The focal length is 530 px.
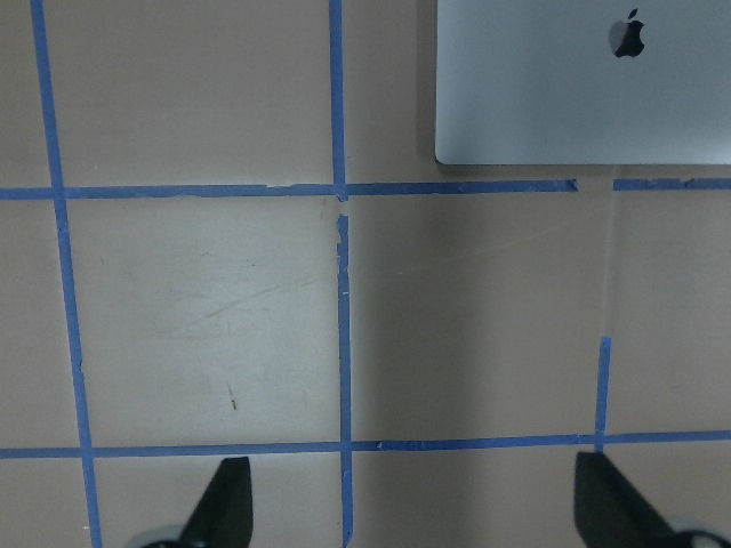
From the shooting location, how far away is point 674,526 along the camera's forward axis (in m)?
0.530

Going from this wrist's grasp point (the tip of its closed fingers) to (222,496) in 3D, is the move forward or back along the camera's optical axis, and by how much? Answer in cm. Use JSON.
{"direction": "back", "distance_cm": 3.7}

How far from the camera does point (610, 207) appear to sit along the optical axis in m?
0.468

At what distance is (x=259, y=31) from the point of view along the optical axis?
0.434m

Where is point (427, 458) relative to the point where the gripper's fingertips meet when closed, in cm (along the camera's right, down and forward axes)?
(4.4, 11.8, 34.8)

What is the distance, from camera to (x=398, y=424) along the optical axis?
0.501 meters

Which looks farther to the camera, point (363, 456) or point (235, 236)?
point (363, 456)

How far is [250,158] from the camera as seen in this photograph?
0.453 metres

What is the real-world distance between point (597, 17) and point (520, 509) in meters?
0.452

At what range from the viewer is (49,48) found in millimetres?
432

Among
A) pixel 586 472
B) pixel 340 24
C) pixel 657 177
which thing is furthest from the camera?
pixel 657 177

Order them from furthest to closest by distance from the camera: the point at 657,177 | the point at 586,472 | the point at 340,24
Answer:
the point at 657,177, the point at 340,24, the point at 586,472

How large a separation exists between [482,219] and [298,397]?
23.4 cm

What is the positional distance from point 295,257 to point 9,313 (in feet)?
0.855

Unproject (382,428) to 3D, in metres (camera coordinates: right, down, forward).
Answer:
(0.013, 0.145, 0.502)

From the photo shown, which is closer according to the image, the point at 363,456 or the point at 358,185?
the point at 358,185

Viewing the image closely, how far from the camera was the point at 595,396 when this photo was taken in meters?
0.501

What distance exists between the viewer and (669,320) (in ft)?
1.604

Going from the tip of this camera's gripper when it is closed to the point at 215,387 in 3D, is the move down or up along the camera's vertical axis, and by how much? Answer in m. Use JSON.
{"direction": "down", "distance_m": 0.046}

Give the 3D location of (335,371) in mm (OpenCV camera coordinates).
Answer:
(-31, 88, 490)

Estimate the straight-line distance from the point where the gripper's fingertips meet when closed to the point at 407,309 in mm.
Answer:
323

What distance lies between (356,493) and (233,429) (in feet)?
0.440

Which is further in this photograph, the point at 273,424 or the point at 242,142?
the point at 273,424

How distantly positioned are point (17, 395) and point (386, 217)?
37.6 centimetres

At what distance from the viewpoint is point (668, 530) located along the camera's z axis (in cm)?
11.2

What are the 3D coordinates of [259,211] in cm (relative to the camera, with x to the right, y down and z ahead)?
(-9.5, -5.6, 46.2)

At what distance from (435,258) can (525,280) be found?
85 mm
